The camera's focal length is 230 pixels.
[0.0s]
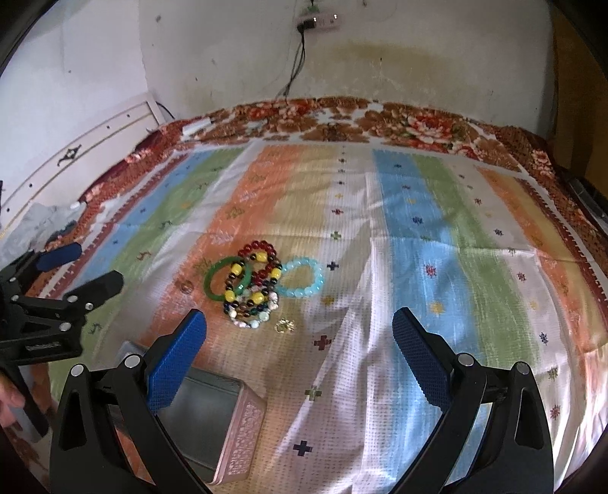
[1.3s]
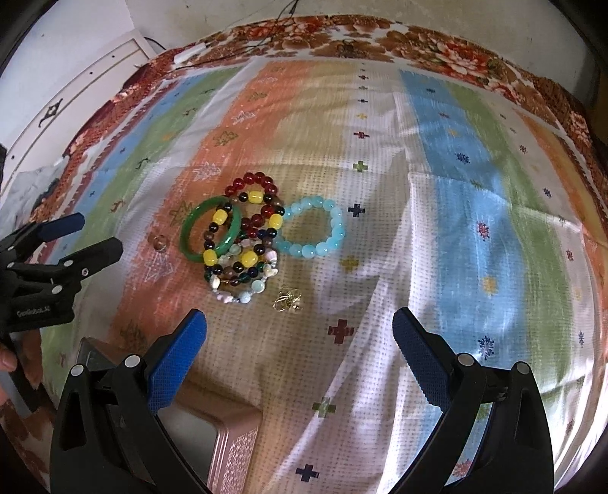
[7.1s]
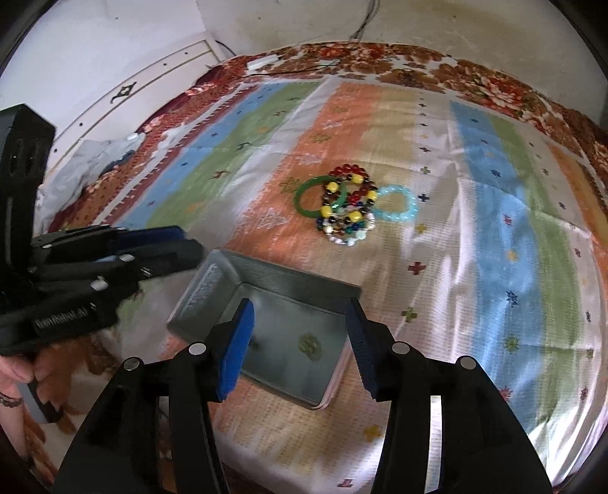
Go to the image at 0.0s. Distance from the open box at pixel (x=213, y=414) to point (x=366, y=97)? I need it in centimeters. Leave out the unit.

106.8

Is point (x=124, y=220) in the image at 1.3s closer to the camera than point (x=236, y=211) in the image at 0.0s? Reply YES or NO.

YES

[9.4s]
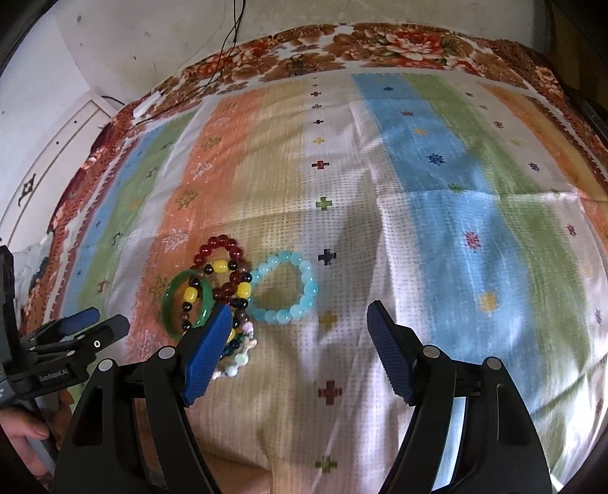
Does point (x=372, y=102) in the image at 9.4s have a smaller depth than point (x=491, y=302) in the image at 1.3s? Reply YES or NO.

NO

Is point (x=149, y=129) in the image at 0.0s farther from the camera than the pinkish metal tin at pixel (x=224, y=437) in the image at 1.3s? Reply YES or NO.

YES

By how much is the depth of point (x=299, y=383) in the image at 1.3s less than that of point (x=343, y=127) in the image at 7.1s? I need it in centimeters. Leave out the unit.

26.0

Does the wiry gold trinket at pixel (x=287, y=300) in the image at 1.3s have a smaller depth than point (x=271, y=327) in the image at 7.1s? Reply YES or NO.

YES

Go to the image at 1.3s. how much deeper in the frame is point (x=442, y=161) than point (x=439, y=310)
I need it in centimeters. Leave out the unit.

6.9

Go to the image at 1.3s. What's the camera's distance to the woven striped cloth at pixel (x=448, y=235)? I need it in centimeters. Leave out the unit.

18.9

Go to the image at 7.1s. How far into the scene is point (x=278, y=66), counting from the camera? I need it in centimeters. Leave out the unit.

73.5

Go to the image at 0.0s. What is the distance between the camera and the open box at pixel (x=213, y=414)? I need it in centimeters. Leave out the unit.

16.2

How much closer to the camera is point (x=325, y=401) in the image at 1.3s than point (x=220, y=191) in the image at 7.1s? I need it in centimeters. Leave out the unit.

21.6

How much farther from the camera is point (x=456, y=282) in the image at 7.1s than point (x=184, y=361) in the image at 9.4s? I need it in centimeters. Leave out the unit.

14.8

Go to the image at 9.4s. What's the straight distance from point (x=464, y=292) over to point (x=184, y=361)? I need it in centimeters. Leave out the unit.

19.5

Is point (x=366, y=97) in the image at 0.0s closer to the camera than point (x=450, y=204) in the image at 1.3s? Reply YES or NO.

NO

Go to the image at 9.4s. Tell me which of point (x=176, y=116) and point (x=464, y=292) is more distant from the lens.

point (x=176, y=116)

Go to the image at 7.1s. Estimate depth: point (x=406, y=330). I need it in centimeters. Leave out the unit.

19.2

